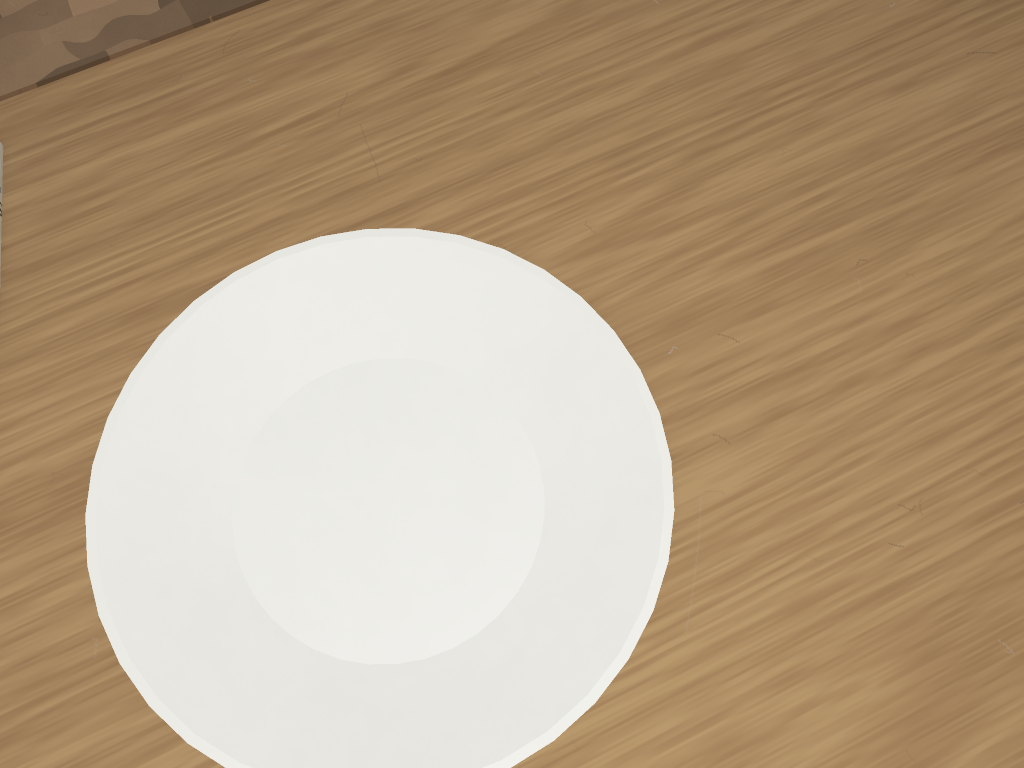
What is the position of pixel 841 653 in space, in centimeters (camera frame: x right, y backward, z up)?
(10.1, -31.2, -8.3)

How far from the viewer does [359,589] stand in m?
0.32

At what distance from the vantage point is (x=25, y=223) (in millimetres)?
366

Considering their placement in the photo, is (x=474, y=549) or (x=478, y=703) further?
(x=474, y=549)

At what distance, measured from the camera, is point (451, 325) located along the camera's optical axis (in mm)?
340

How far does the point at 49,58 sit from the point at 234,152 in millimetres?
84

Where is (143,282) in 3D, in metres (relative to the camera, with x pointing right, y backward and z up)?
(-0.129, -0.357, 0.036)

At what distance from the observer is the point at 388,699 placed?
0.985ft

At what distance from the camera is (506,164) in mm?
373

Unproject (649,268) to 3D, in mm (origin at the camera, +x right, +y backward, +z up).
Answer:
(48, -358, 41)

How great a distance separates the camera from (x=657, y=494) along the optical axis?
306 millimetres

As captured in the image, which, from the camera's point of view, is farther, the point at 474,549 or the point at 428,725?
the point at 474,549

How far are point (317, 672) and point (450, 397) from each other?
9.6cm

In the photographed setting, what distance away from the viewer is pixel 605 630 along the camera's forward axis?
296 mm

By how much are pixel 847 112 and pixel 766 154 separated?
0.120 ft

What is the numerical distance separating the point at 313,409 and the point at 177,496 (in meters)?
0.05

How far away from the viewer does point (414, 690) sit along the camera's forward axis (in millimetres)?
302

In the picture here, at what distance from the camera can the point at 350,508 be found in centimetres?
32.5

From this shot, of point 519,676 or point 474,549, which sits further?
point 474,549

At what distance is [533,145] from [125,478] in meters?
0.18

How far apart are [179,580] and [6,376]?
101 mm
